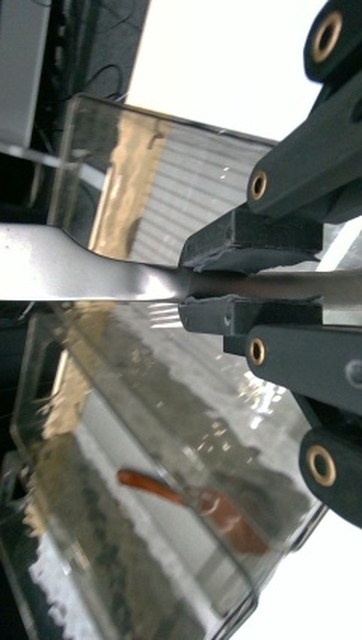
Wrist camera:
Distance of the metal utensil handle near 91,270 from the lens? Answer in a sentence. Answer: Along the camera's viewing axis, the metal utensil handle near 91,270 is 8.9 cm out.
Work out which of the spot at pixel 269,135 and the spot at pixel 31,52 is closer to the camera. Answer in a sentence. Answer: Between the spot at pixel 269,135 and the spot at pixel 31,52, the one that comes first in depth is the spot at pixel 269,135.
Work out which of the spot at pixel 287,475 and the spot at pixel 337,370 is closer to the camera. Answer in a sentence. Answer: Between the spot at pixel 337,370 and the spot at pixel 287,475, the nearer to the camera turns out to be the spot at pixel 337,370.
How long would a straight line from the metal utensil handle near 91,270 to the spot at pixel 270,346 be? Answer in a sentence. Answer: The metal utensil handle near 91,270 and the spot at pixel 270,346 sit about 5.2 cm from each other.
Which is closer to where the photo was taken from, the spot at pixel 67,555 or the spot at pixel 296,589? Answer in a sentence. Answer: Between the spot at pixel 67,555 and the spot at pixel 296,589, the lens is nearest to the spot at pixel 296,589.
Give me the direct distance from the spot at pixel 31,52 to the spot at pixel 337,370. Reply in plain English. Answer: Straight-line distance, the spot at pixel 31,52 to the spot at pixel 337,370: 163.0 cm.
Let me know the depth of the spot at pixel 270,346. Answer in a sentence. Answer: The depth of the spot at pixel 270,346 is 6.4 cm.
